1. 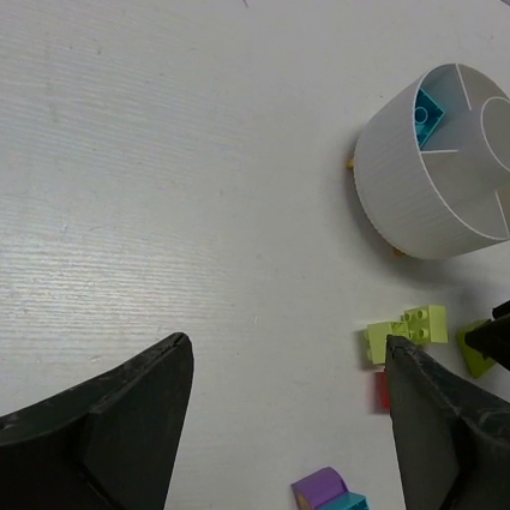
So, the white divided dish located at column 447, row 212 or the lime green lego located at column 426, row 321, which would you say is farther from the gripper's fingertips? the lime green lego
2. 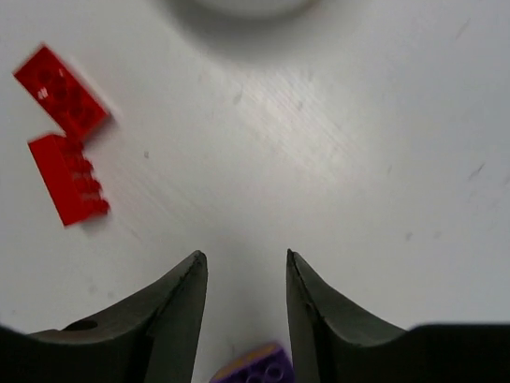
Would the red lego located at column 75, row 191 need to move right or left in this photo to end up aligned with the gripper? right
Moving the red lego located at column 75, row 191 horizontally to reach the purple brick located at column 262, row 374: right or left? right
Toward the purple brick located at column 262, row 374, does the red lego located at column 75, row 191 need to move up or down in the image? down
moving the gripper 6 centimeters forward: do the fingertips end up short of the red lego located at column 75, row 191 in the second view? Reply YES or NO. YES
